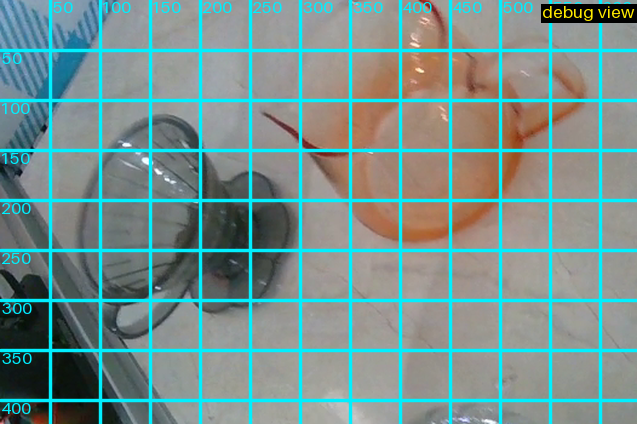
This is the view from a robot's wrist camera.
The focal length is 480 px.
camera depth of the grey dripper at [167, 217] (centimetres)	30.3
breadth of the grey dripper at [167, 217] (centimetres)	12.0
